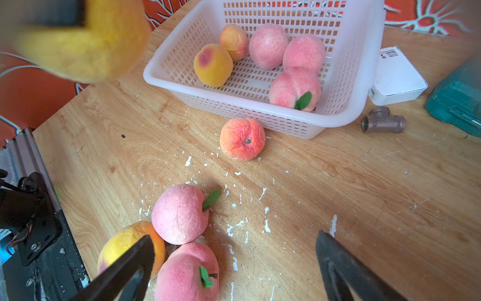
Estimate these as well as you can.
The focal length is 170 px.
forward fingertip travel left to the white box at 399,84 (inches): 9.0
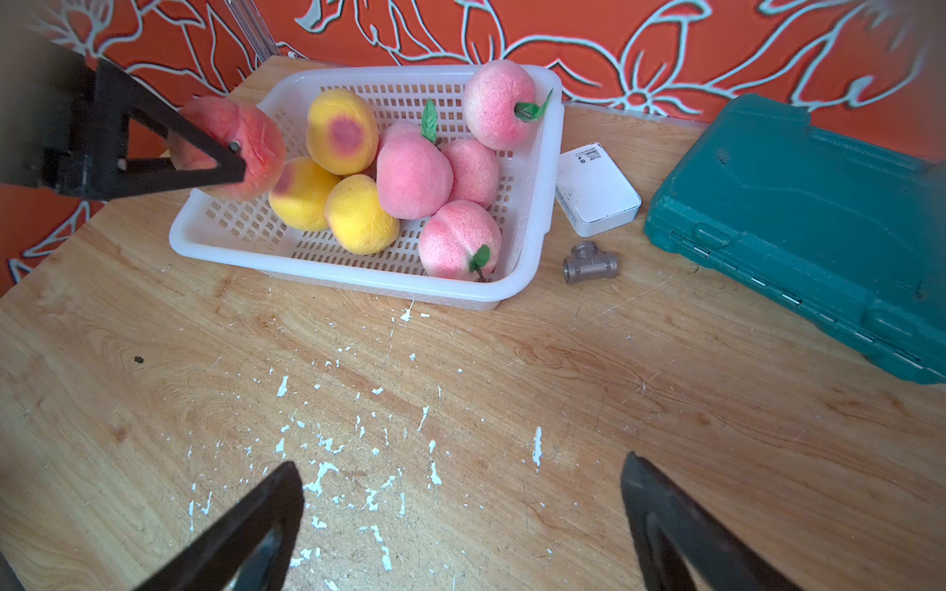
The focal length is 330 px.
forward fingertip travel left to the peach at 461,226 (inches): 9.0
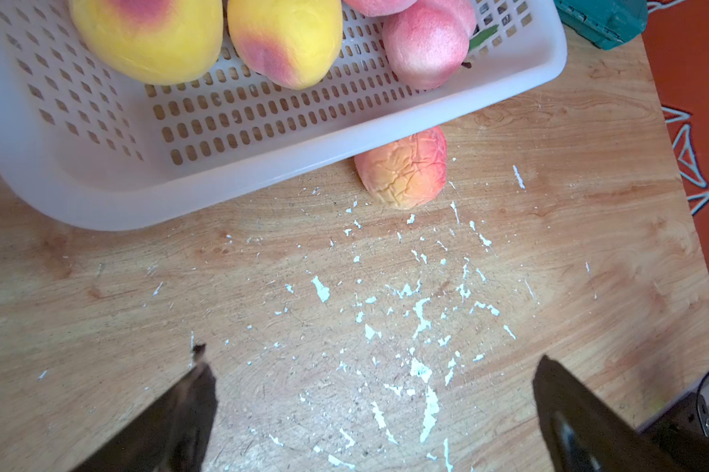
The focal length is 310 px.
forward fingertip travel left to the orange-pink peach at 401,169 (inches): 5.9
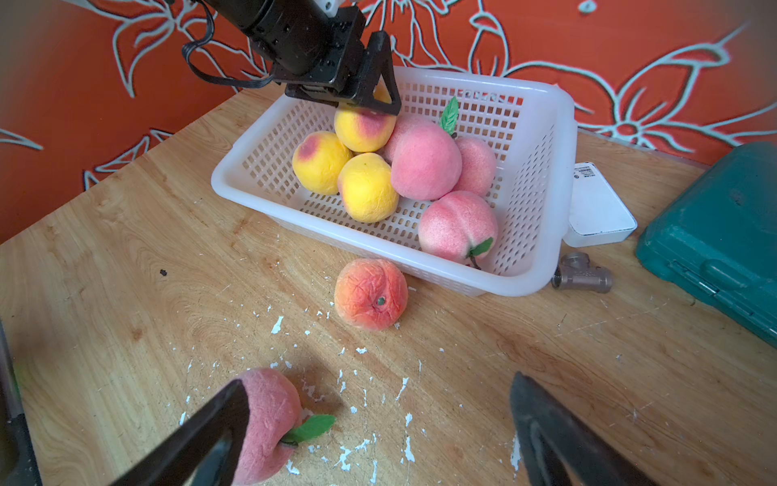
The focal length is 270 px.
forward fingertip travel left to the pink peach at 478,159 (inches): 10.1
